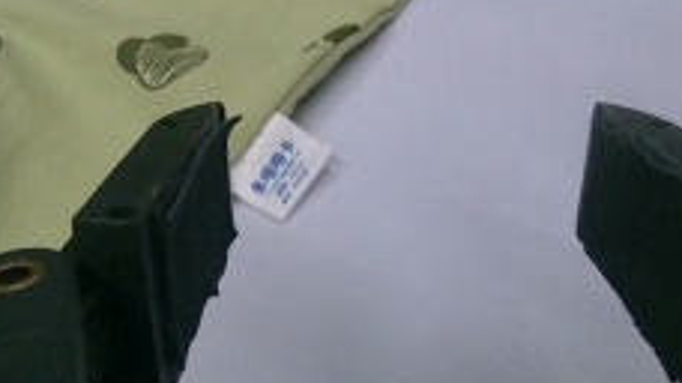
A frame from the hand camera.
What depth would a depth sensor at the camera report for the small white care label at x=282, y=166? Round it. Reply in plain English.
Looking through the camera, the small white care label at x=282, y=166 is about 7 inches away.
